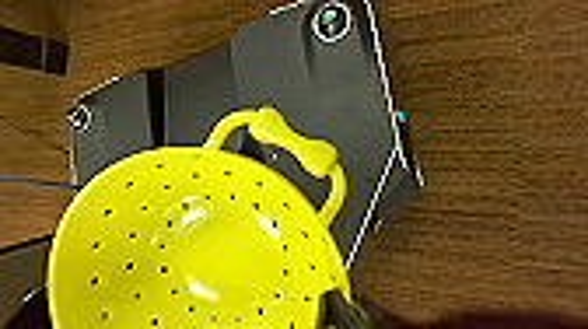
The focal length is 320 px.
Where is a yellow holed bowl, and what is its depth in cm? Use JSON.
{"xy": [194, 246], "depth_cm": 15.7}
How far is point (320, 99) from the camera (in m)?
0.444
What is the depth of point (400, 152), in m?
0.397
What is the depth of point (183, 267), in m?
0.155
